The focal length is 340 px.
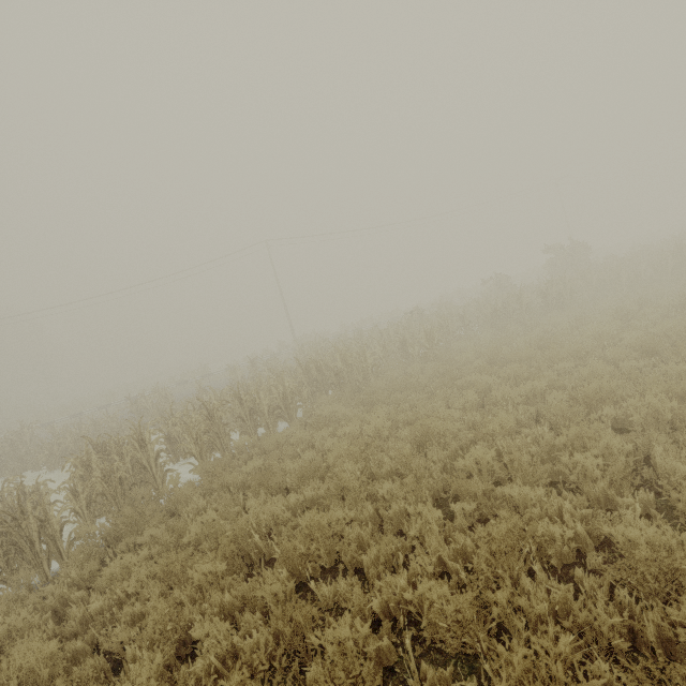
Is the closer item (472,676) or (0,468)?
(472,676)

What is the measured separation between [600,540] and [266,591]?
3.68 metres

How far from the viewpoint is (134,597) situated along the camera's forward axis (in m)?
4.62

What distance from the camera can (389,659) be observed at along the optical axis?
10.2 feet

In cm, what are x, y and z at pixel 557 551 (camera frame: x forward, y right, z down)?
(360, 225, 219)

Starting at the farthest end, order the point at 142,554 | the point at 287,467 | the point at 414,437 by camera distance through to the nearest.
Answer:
the point at 287,467 → the point at 414,437 → the point at 142,554

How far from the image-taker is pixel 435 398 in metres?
8.66

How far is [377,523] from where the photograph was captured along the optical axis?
16.8 feet

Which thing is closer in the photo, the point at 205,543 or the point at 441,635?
the point at 441,635

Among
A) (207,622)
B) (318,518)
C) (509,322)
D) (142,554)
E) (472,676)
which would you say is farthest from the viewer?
(509,322)

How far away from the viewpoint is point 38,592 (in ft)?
17.5

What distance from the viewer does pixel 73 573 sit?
5.36 metres

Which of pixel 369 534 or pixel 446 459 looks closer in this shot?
pixel 369 534

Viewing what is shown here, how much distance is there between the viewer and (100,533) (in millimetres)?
6750

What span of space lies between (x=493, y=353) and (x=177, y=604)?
9.92m

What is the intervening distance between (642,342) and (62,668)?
11589mm

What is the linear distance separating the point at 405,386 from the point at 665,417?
6249 millimetres

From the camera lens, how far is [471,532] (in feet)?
13.6

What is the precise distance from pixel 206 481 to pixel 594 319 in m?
13.5

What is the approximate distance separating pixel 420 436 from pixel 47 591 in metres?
6.53

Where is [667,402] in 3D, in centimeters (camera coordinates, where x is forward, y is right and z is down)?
(506, 478, 88)

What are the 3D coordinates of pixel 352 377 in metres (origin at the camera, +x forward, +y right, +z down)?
(13.07, 0.35, 1.33)

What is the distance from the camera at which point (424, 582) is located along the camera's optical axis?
357 centimetres
